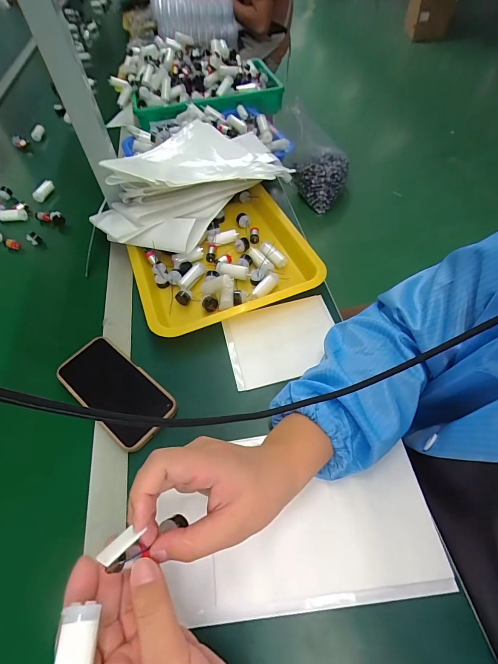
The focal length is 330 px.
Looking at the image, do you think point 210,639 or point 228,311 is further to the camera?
point 228,311

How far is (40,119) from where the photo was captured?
911 millimetres

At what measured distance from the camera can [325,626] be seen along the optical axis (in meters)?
0.28

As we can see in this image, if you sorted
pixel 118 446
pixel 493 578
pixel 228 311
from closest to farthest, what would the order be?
pixel 493 578 < pixel 118 446 < pixel 228 311

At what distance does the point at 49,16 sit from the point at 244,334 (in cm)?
48.2

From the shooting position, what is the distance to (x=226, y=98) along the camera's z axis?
81.6 cm

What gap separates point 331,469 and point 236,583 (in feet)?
0.43

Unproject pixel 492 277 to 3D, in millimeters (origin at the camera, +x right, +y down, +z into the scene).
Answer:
(198, -44, 271)

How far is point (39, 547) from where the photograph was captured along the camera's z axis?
1.517 feet

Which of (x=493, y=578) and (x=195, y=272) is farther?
(x=195, y=272)

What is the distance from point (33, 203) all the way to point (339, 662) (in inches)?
35.31

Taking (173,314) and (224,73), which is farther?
(224,73)

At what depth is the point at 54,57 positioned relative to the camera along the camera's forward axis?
0.46 metres

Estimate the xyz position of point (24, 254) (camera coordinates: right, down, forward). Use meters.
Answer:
(-0.433, -0.149, 0.645)

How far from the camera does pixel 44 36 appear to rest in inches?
17.38

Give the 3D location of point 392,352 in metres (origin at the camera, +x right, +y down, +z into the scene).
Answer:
(0.146, 0.021, 0.341)

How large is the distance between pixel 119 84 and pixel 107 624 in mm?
1240

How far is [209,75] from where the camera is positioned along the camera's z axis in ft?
2.81

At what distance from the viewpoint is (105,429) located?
1.258 ft

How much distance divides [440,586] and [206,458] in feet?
0.79

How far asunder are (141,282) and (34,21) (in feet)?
1.16

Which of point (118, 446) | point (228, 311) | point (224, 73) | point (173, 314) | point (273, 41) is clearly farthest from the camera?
point (273, 41)

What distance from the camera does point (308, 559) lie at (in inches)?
12.49
